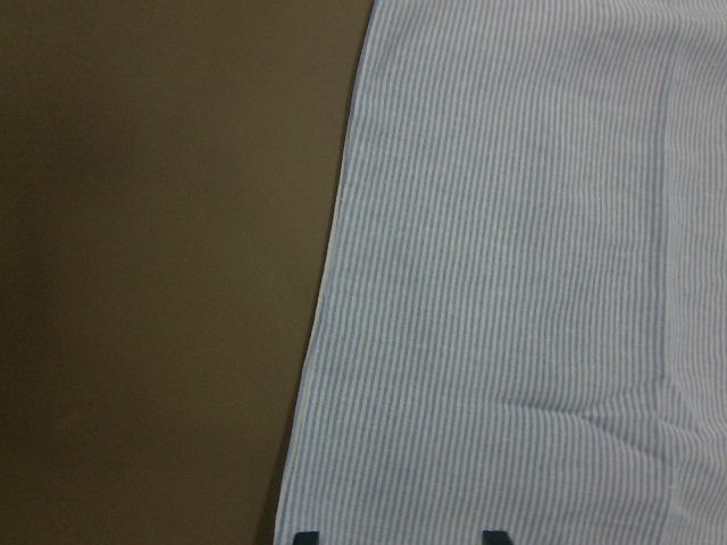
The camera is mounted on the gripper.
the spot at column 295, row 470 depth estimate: 7 in
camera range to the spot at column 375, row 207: 8 in
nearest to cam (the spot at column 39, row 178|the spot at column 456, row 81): The spot at column 39, row 178
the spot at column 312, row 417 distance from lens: 7 in
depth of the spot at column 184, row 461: 7 in
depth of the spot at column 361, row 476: 7 in
